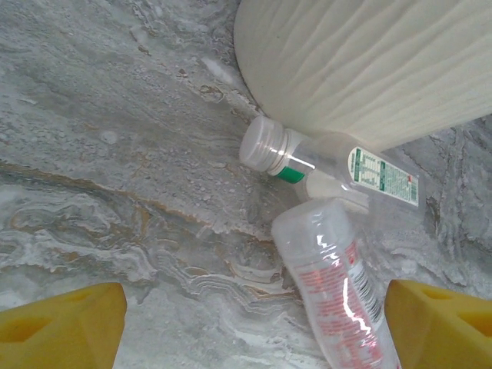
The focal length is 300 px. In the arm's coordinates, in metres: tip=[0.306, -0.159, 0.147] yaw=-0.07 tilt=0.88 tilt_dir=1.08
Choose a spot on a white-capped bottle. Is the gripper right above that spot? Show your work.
White-capped bottle: pixel (313, 234)
Where the gripper would land: (166, 293)
Offset right in the picture: about 0.088 m
Offset up in the picture: about 0.040 m
Picture right, in the arm's axes = (cos(yaw), sin(yaw)) = (cos(-0.07), sin(-0.07)) = (0.998, -0.070)
Picture up, in the arm's axes = (-sin(yaw), cos(yaw)) = (0.070, 0.998)
Move = offset right * picture right + offset up * picture up = 0.088 * (0.998, -0.070) + 0.040 * (0.070, 0.998) = (0.091, 0.034) m
Goal = tip + move = (0.306, -0.159) + (0.091, 0.034) = (0.397, -0.125) m
Length of the move = sqrt(0.091^2 + 0.034^2) = 0.097 m
Lined up (within 0.02 m)? 0.097 >= 0.02, so no
